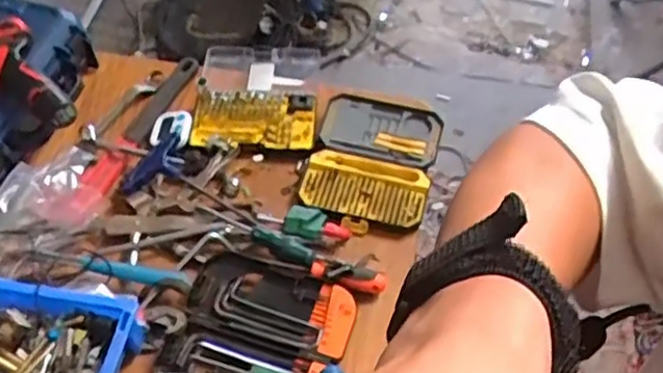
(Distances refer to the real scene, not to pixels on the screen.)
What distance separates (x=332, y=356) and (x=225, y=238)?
23.5cm

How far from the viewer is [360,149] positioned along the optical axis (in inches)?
42.26

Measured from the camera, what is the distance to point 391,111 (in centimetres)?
111.5

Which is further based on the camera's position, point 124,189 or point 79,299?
point 124,189

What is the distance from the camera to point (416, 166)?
104.6 cm

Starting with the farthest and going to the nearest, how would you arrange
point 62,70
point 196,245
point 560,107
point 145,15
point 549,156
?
point 145,15, point 62,70, point 196,245, point 560,107, point 549,156

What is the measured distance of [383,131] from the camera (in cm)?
108.7

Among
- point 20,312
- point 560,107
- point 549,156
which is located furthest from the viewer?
point 20,312

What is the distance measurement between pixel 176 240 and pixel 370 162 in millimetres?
313

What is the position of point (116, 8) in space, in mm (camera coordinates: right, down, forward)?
(-701, -580, 2273)

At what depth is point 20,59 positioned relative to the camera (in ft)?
3.349

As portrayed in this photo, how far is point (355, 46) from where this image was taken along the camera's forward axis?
2.444 m

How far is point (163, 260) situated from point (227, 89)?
0.329 m

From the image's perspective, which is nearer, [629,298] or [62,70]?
[629,298]

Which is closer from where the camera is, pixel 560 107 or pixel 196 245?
pixel 560 107

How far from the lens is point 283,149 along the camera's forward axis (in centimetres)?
105.8

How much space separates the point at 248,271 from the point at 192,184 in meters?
0.172

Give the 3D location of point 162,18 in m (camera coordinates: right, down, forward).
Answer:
(-0.582, -0.583, 2.402)

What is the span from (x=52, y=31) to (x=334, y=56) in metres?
1.378

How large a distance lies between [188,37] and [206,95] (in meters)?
1.404

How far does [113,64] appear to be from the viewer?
3.826 ft

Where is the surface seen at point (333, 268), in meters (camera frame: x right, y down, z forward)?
(0.003, 0.113, 0.920)

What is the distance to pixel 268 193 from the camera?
3.457 feet
